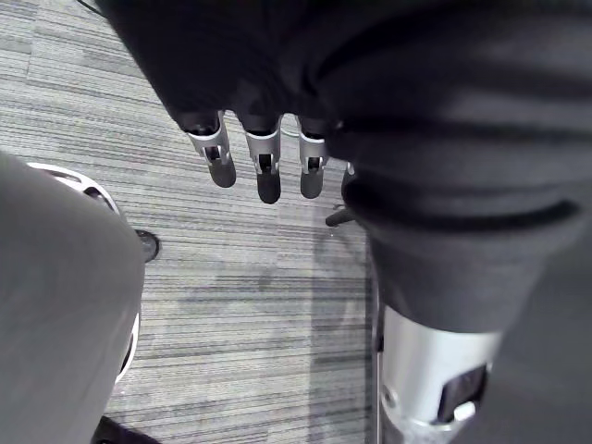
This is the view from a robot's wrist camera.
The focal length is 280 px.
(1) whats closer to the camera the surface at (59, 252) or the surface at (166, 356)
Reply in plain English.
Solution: From the camera's viewpoint, the closer of the surface at (59, 252) and the surface at (166, 356) is the surface at (59, 252).
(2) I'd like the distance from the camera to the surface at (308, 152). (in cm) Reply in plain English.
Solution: Measured from the camera, the surface at (308, 152) is 15.6cm away.
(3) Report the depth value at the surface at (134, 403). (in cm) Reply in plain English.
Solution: By my estimate, the surface at (134, 403) is 55.8cm from the camera.
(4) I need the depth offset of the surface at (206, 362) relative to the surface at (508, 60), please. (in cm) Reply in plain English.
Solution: The extra depth of the surface at (206, 362) over the surface at (508, 60) is 56.6cm.
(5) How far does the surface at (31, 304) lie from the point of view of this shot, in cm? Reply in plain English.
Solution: From the lens, the surface at (31, 304) is about 11.3cm away.
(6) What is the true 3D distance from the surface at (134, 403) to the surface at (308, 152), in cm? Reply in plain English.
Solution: From the surface at (134, 403) to the surface at (308, 152) it is 64.8cm.
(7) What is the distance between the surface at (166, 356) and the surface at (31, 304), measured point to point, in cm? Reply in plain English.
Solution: Measured in 3D, the distance from the surface at (166, 356) to the surface at (31, 304) is 54.6cm.
